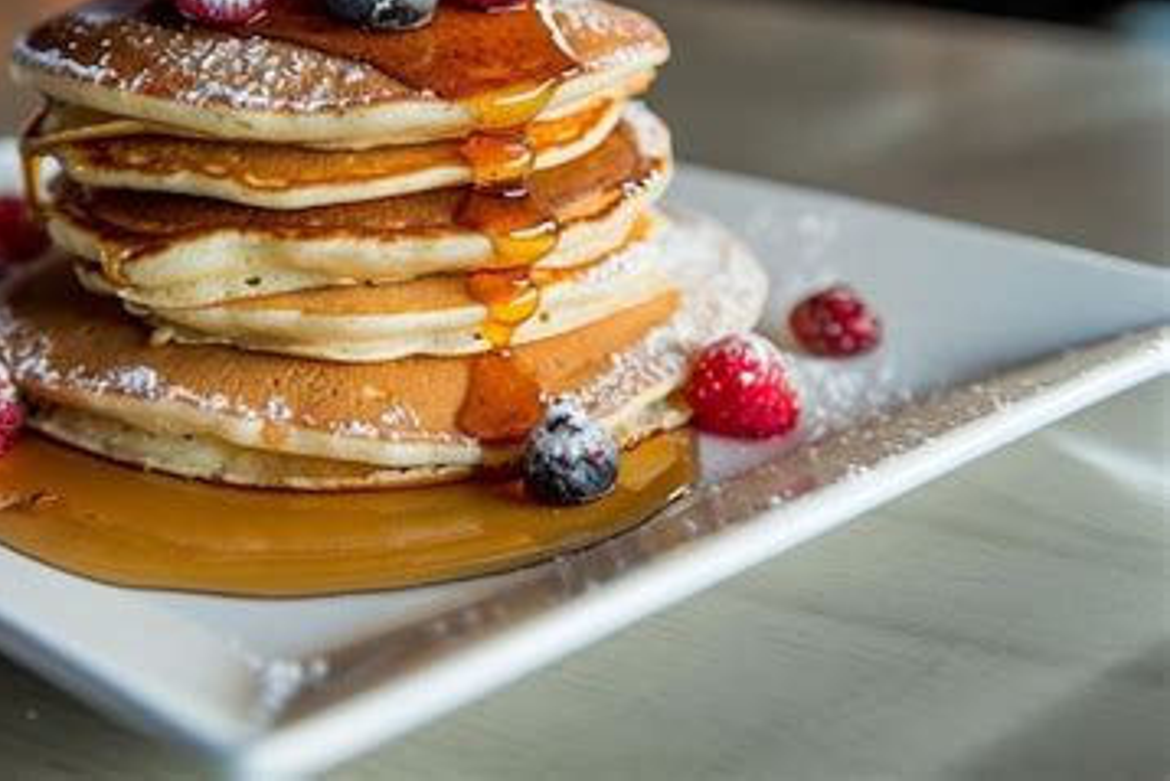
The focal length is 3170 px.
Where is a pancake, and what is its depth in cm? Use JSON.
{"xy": [338, 400], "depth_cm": 49.0}
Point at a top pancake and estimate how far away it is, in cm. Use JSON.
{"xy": [334, 66], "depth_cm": 49.0}
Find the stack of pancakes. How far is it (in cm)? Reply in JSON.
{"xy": [344, 240], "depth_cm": 49.1}
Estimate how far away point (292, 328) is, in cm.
49.5
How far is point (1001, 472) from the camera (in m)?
0.50
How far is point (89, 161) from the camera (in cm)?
51.1
